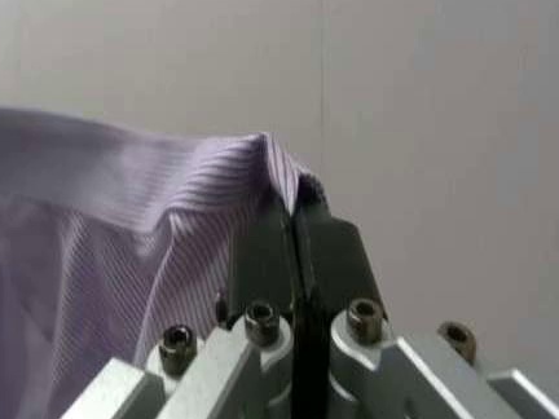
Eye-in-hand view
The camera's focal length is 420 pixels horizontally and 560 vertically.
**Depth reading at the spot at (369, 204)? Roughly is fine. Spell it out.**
Sixty centimetres

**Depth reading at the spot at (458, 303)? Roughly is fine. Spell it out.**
Fifty-four centimetres

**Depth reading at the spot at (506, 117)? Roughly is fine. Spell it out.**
Fifty-one centimetres

